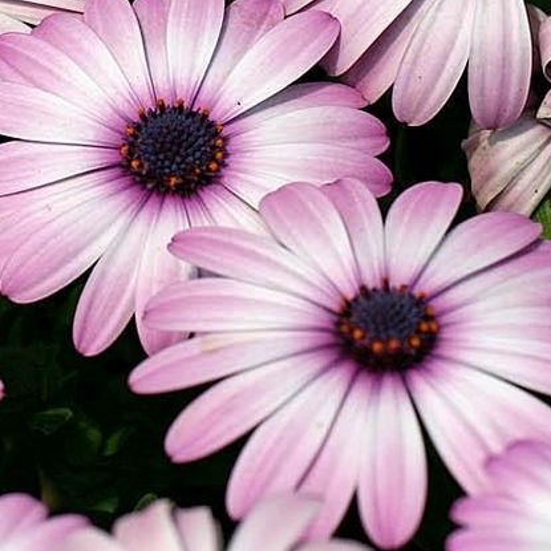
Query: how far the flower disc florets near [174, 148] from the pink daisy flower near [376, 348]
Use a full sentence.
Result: The distance from the flower disc florets near [174, 148] to the pink daisy flower near [376, 348] is 52 mm.
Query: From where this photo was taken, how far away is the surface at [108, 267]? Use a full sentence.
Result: The distance between the lens and the surface at [108, 267] is 363 mm.
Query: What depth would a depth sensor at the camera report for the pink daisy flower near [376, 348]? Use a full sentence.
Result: The scene depth at the pink daisy flower near [376, 348] is 337 mm.
